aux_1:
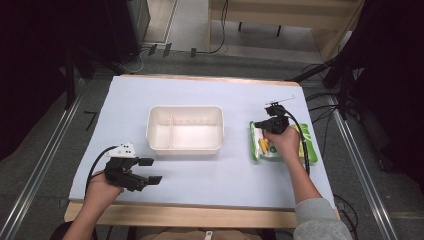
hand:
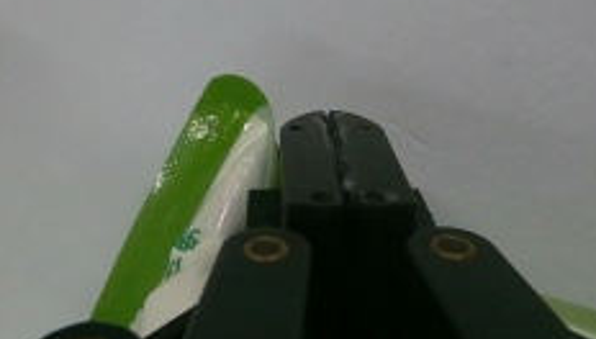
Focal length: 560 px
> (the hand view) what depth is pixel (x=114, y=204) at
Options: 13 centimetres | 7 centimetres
13 centimetres
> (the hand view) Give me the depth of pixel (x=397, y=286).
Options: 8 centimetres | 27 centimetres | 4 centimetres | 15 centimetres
8 centimetres
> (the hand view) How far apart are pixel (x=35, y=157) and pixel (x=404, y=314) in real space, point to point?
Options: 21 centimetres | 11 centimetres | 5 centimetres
11 centimetres
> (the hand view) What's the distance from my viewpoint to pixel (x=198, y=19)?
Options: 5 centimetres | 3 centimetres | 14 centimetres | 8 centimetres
14 centimetres
